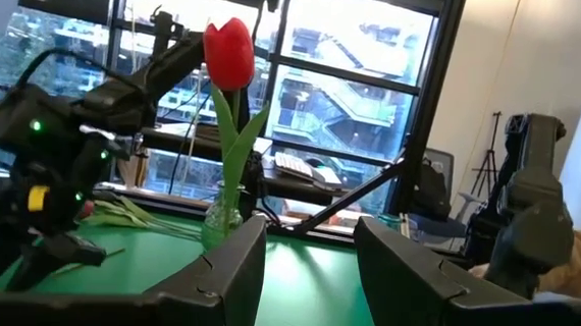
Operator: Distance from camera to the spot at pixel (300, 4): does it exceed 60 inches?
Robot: Yes.
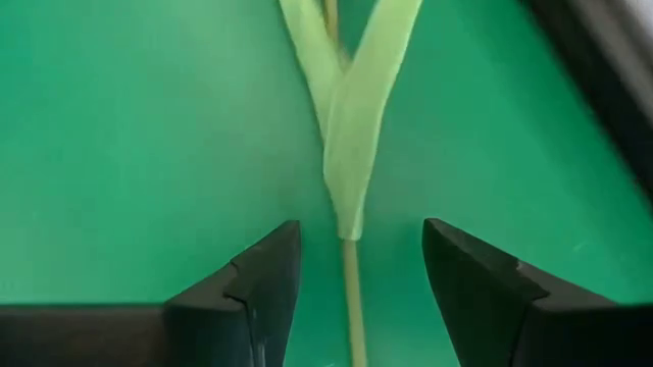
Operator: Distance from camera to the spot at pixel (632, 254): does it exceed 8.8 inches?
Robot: No.
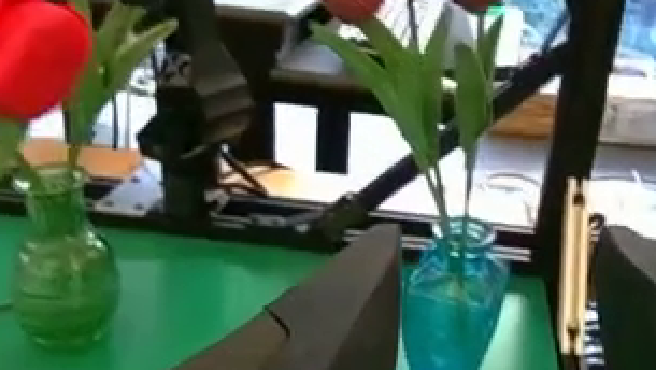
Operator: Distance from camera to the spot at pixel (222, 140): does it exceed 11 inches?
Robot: Yes.
